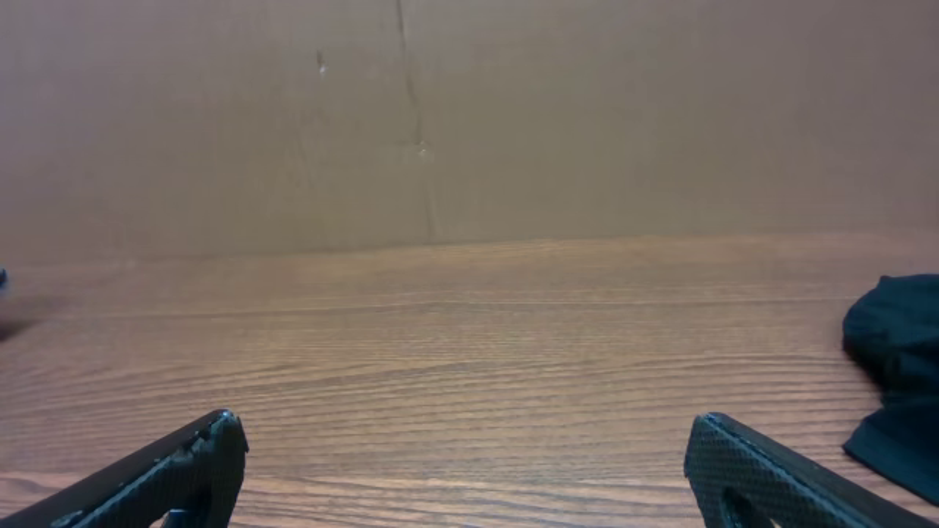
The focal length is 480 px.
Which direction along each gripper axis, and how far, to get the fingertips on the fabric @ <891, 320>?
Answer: 32.3 centimeters right, 11.8 centimeters down, 23.9 centimeters forward
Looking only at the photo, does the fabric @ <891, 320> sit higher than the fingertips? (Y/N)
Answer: Y
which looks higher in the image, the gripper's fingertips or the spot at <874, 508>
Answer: the gripper's fingertips
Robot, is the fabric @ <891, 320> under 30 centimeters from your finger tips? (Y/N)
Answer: N
